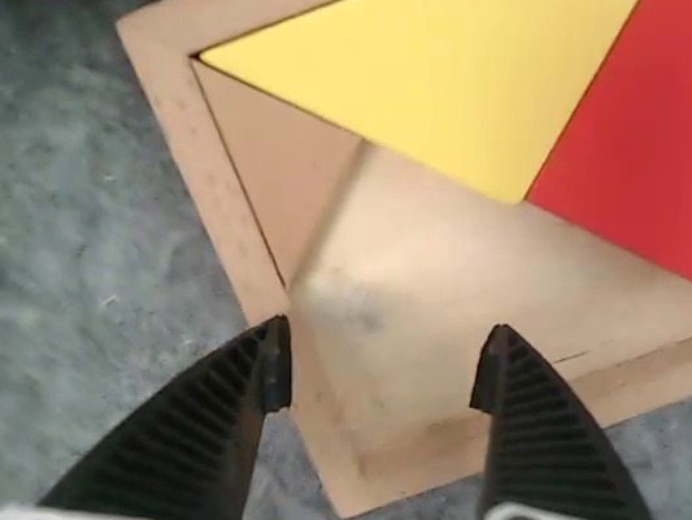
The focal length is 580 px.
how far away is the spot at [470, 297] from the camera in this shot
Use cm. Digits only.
14
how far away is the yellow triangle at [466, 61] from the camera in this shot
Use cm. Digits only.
12
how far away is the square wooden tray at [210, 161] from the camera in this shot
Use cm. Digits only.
11
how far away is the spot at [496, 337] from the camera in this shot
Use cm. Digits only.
12
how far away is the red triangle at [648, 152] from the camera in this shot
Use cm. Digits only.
12
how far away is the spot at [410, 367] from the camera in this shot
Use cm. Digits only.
14
